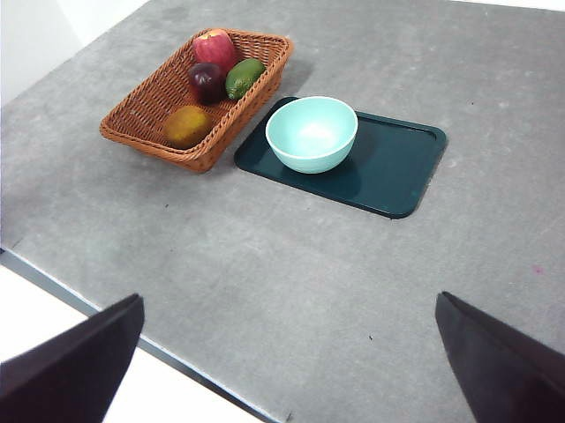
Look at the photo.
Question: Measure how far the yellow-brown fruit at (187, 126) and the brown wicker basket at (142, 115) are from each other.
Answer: Approximately 111 millimetres

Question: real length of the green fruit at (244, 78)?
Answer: Approximately 75 millimetres

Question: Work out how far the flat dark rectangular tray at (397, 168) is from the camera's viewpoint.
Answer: Approximately 524 millimetres

